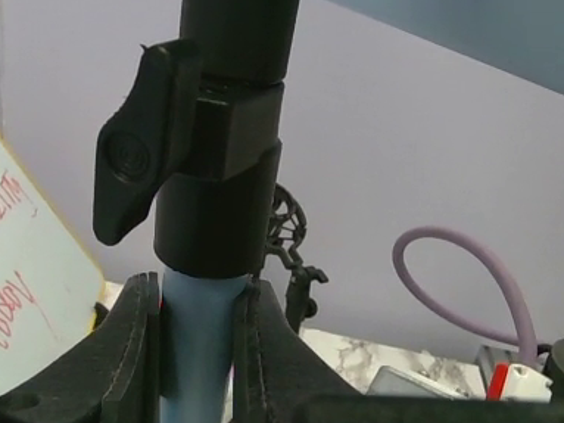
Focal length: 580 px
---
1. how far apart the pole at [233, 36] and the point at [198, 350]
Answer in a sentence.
distance from the pole at [233, 36] to the point at [198, 350] is roughly 6.4 centimetres
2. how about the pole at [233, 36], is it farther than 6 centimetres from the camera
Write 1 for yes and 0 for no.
1
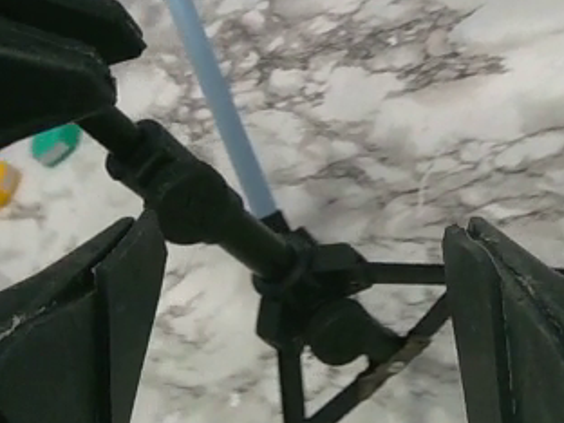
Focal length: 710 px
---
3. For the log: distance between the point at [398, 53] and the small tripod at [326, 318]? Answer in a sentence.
The actual distance between the point at [398, 53] and the small tripod at [326, 318] is close to 22.7 centimetres.
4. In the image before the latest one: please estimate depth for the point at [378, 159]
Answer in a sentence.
Relative to the camera, the point at [378, 159] sits at a depth of 76.7 centimetres.
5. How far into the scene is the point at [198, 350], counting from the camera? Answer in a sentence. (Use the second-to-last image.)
Along the camera's viewing axis, the point at [198, 350] is 12.1 centimetres out.
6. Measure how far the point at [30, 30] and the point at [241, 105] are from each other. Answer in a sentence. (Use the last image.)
A straight line from the point at [30, 30] to the point at [241, 105] would be 33.6 centimetres long.
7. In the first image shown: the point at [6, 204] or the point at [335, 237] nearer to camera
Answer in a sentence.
Depth-wise, of the point at [6, 204] and the point at [335, 237], the nearer is the point at [6, 204].
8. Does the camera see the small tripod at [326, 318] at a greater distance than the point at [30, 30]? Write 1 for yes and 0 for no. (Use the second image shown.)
1
